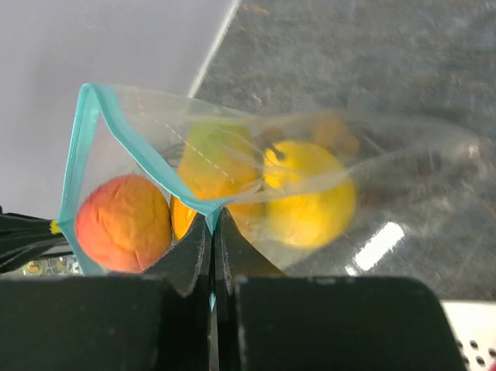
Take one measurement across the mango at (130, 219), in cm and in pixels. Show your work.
Physical size ≈ 6.3 cm
Edges: (92, 258), (159, 191)
Apparent size = √((159 − 92)² + (258 − 191)²) = 95 px
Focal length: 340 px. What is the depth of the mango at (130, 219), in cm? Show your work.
Depth = focal length × physical size / apparent size = 340 × 6.3 / 95 = 22.5 cm
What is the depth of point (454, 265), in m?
0.287
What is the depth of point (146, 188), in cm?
22.9
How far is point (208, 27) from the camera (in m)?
0.573
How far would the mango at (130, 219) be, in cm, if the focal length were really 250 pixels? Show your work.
Depth = focal length × physical size / apparent size = 250 × 6.3 / 95 = 16.6 cm
